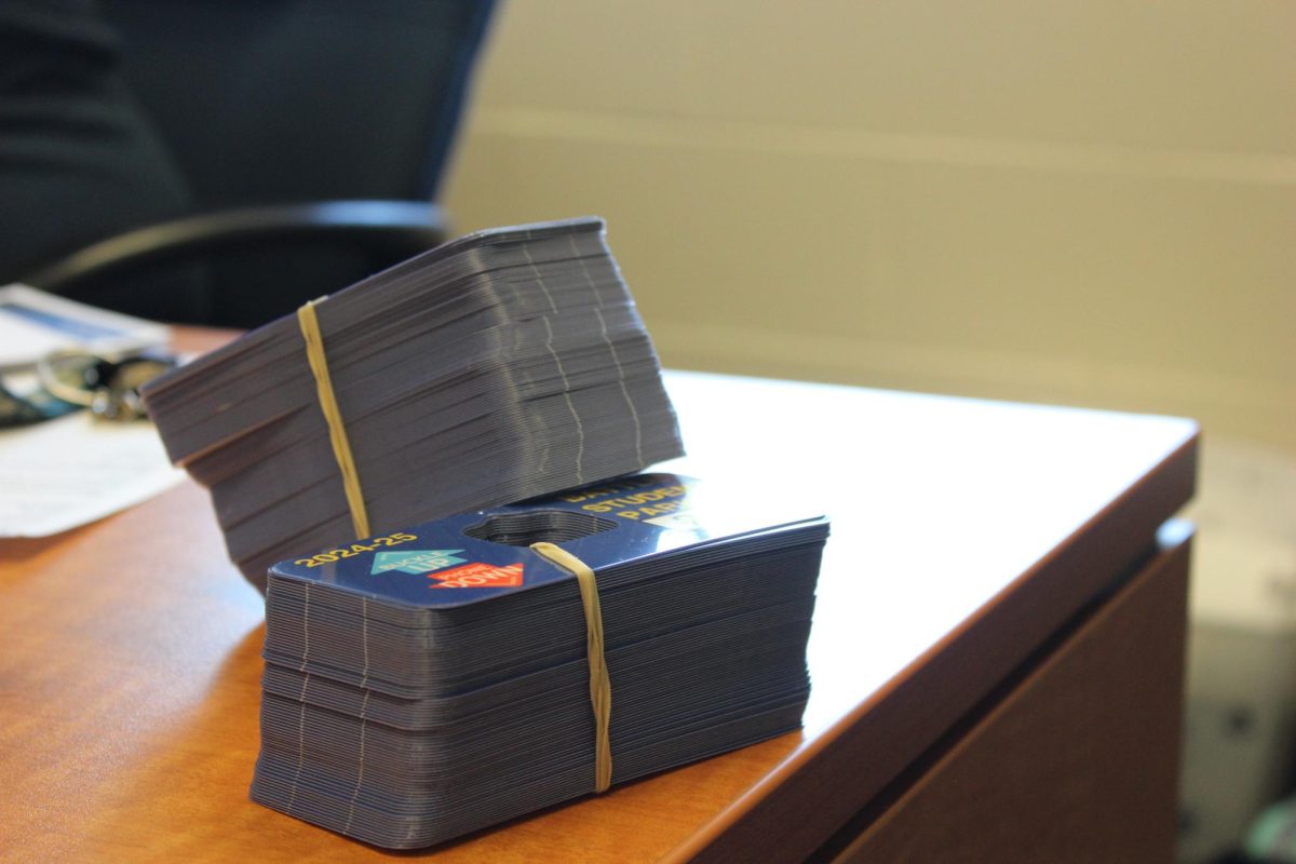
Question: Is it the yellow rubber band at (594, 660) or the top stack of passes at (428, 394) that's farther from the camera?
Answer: The top stack of passes.

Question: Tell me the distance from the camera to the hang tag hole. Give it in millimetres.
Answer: Approximately 482 millimeters.

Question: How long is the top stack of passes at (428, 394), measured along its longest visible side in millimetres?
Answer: Approximately 117 millimeters.

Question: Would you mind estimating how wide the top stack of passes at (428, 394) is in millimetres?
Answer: Approximately 61 millimeters.

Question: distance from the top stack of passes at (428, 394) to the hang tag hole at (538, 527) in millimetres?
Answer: Approximately 46 millimeters.

